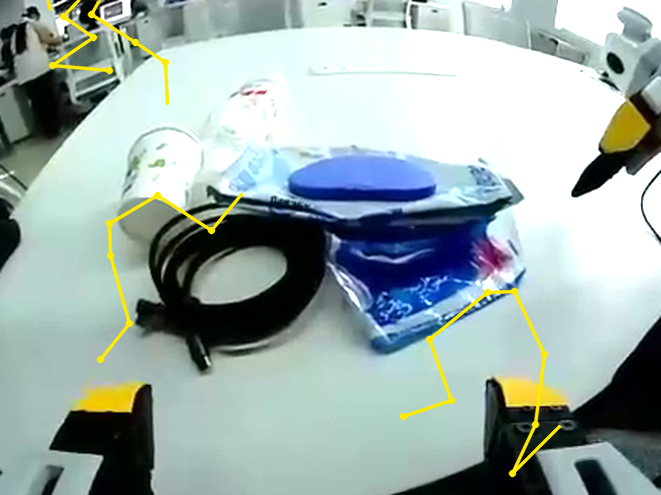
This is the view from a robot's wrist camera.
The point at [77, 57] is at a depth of 162.2 cm.
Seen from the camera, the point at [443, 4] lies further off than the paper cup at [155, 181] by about 285.5 cm.
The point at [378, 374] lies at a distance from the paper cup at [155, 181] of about 19.2 cm.
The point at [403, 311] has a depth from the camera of 19.0 cm.
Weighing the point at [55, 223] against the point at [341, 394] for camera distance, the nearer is the point at [341, 394].
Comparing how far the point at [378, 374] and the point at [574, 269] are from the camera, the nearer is the point at [378, 374].
